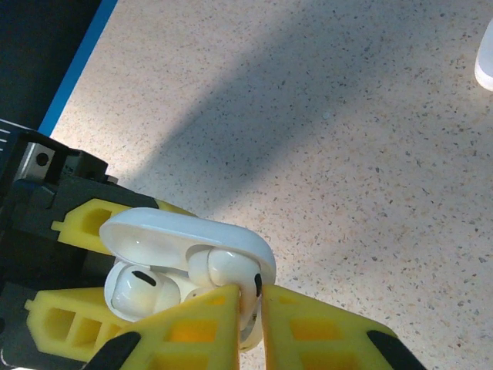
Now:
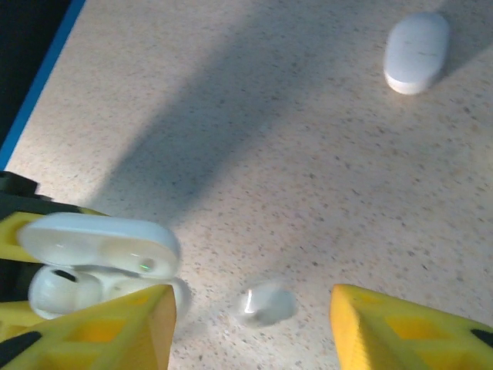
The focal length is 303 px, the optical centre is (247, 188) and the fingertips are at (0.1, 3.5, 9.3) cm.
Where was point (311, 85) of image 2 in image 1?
[384, 74]
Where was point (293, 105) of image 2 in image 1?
[362, 93]
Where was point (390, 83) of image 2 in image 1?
[478, 78]
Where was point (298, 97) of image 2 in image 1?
[368, 85]
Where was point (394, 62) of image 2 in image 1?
[487, 55]
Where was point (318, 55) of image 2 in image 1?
[395, 40]
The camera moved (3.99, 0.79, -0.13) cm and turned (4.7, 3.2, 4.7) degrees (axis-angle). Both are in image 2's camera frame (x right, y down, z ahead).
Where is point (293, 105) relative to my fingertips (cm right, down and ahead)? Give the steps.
Match in image 1: (362, 93)
Lens distortion: small
Corrected for the turn = (362, 93) rotated by (-4.7, -3.2, -4.7) degrees = (334, 113)
Disparity in x = 334 − 293 = 41 px
Pixels from centre = 334 − 247 = 87 px
Depth = (focal length × move right − pixels from centre × move ahead) / disparity = (303 × 3.99 − 87 × (-0.13)) / 41 = (1208.97 − (-11.31)) / 41 = 1220.28 / 41 = 29.8 cm
Right of the camera = (x − centre x) × depth / focal length = (293 − 247) × 29.8 / 303 = 4.5 cm
Down from the camera = (y − centre y) × depth / focal length = (105 − 188) × 29.8 / 303 = -8.2 cm
From the fingertips = (right, down, depth) − fingertips = (4.5, -8.2, 29.8) − (0.1, 3.5, 9.3) = (4.4, -11.7, 20.5) cm
Is that point where the fingertips would close? no
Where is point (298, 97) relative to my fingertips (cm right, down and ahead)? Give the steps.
Match in image 1: (368, 85)
Lens distortion: small
Corrected for the turn = (368, 85) rotated by (-4.7, -3.2, -4.7) degrees = (339, 105)
Disparity in x = 339 − 298 = 41 px
Pixels from centre = 339 − 247 = 92 px
Depth = (focal length × move right − pixels from centre × move ahead) / disparity = (303 × 3.99 − 92 × (-0.13)) / 41 = (1208.97 − (-11.96)) / 41 = 1220.93 / 41 = 29.8 cm
Right of the camera = (x − centre x) × depth / focal length = (298 − 247) × 29.8 / 303 = 5.0 cm
Down from the camera = (y − centre y) × depth / focal length = (97 − 188) × 29.8 / 303 = -8.9 cm
From the fingertips = (right, down, depth) − fingertips = (5.0, -8.9, 29.8) − (0.1, 3.5, 9.3) = (4.9, -12.4, 20.5) cm
Is that point where the fingertips would close? no
